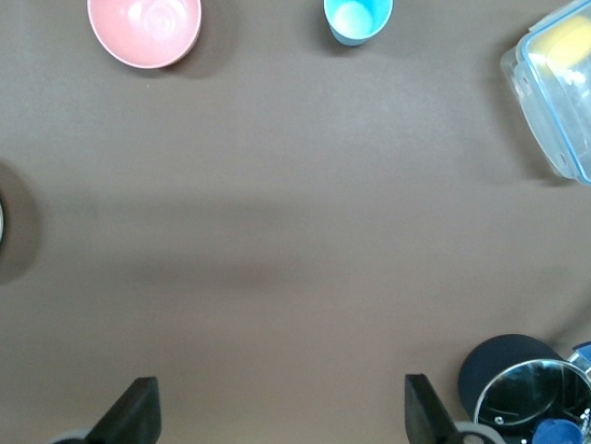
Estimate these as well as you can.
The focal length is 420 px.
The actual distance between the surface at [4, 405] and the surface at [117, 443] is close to 71.9 centimeters.
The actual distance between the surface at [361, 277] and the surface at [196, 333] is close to 26.0 centimeters.
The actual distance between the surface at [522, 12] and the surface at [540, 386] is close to 49.3 centimeters.
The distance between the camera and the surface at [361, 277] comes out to 60.1 centimeters.
